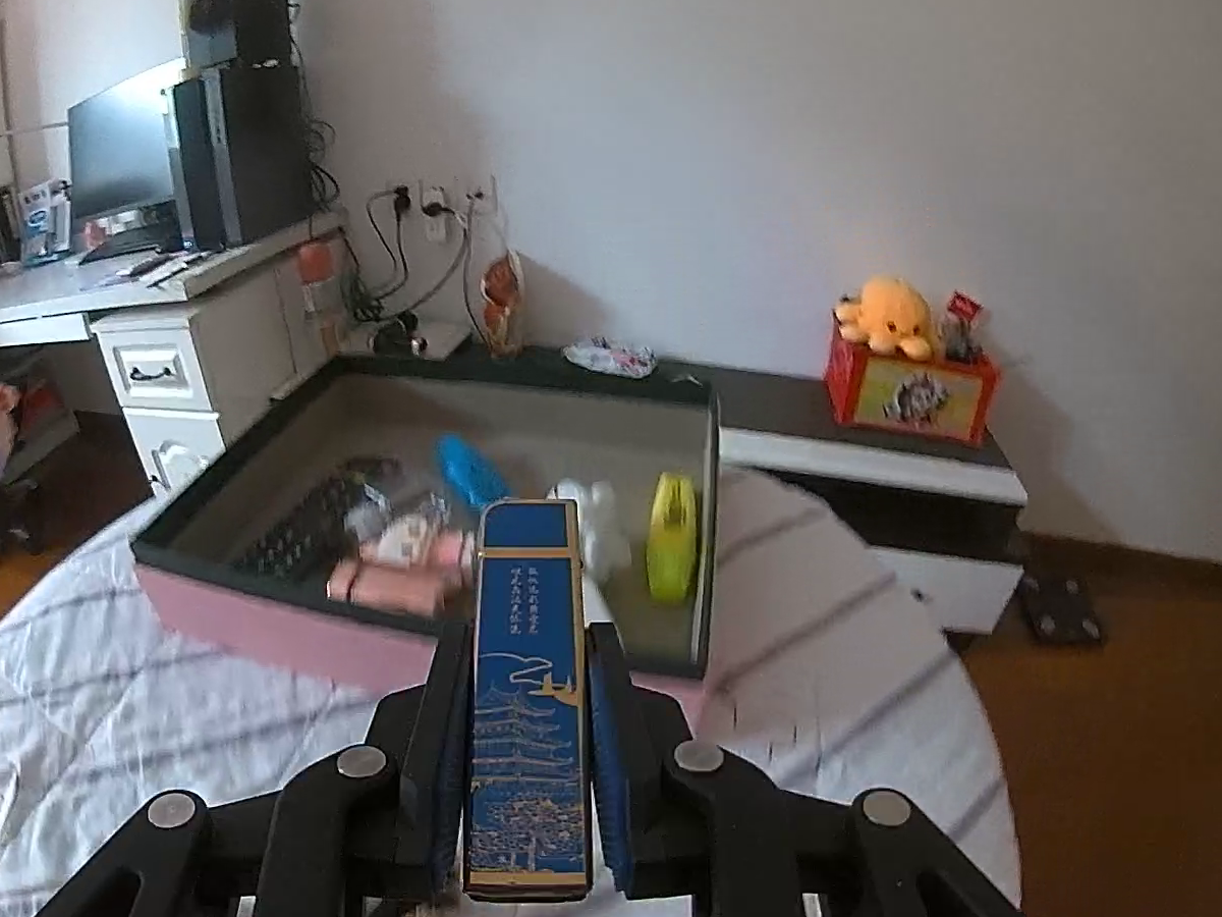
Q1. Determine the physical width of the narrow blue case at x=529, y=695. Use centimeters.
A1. 1.8 cm.

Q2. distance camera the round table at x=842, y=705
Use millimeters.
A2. 242 mm.

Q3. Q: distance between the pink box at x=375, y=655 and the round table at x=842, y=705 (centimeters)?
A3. 20.6 cm.

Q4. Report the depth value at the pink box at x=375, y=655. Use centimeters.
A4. 24.9 cm.

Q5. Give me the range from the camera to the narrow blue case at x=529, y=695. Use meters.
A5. 0.096 m.

